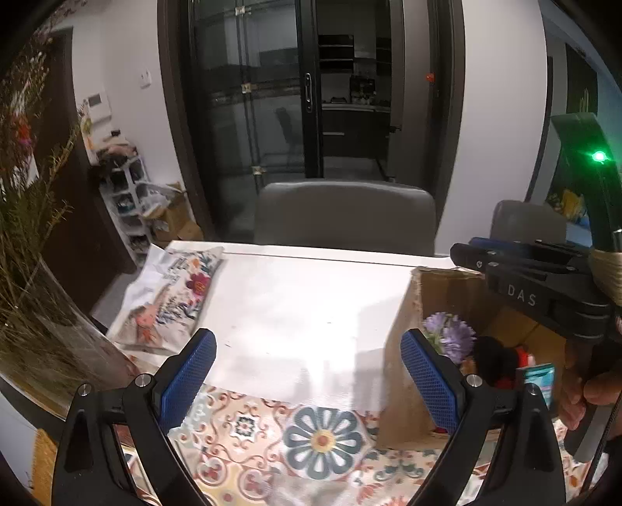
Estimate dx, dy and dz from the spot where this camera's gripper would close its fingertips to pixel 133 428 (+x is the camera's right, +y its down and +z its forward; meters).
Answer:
(-0.052, 0.014, -0.087)

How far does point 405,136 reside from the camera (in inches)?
46.22

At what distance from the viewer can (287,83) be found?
0.96 meters

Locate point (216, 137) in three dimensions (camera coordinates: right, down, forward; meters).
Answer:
(-0.550, -0.761, 1.211)

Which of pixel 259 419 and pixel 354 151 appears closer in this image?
pixel 259 419

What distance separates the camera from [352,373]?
0.923ft

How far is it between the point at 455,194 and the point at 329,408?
4.235 ft

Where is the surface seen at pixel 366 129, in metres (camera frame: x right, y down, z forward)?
(0.728, -1.680, 2.577)

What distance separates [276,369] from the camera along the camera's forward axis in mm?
290

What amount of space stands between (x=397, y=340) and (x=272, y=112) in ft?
4.17

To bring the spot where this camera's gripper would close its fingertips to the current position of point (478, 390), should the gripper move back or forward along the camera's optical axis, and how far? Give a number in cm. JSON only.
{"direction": "back", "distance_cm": 7.0}

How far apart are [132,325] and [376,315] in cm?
38.3

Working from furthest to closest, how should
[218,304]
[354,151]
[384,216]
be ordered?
[354,151] > [384,216] > [218,304]

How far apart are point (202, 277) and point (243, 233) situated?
1363mm

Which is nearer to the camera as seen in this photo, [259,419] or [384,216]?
[259,419]

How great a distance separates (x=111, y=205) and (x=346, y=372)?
1.77 metres

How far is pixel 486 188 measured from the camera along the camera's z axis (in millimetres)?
1030

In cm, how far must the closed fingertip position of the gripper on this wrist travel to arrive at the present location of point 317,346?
20.1

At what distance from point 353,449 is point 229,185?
1.53 metres

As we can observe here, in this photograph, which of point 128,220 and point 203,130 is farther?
point 128,220

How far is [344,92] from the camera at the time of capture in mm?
2613

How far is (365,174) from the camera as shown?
2.61 meters

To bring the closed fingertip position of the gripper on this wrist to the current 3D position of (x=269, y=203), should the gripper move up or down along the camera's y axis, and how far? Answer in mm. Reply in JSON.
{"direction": "up", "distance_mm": 157}

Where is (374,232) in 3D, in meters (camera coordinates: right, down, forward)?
(0.133, -0.064, 0.462)

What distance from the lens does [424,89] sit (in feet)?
3.11

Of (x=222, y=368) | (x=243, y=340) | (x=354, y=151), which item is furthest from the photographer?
(x=354, y=151)

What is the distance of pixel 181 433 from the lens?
215 mm
